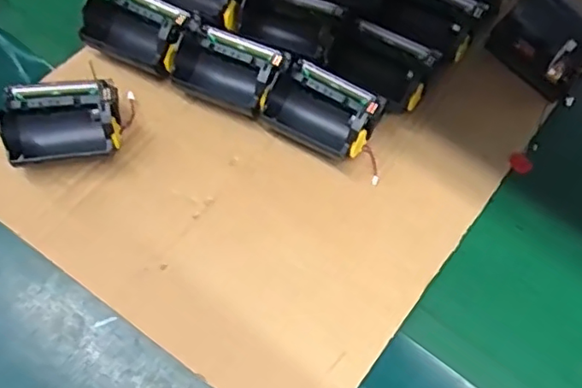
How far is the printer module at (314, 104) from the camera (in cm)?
40.8
